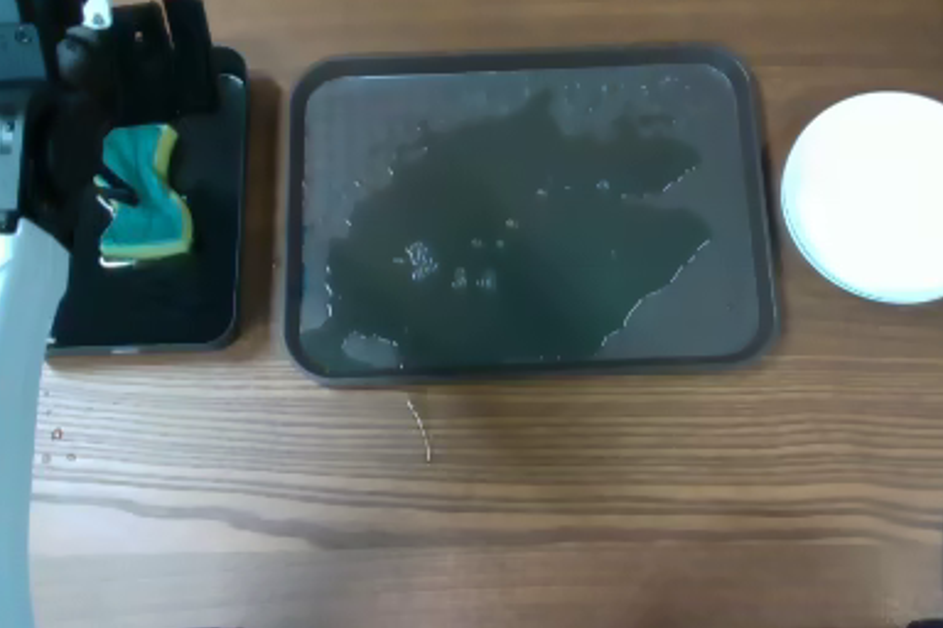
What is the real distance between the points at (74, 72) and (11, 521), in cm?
21.4
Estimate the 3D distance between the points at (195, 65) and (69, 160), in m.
0.19
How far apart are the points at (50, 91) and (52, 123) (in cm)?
2.3
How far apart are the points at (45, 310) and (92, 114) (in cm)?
9.4
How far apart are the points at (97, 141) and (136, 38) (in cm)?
13.0
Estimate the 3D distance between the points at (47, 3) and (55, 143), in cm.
8.5
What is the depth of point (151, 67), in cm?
61.9
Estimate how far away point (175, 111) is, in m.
0.63
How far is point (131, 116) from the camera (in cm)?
62.8
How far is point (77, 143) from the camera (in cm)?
48.0
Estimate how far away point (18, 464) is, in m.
0.44
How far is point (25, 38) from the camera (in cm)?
48.4
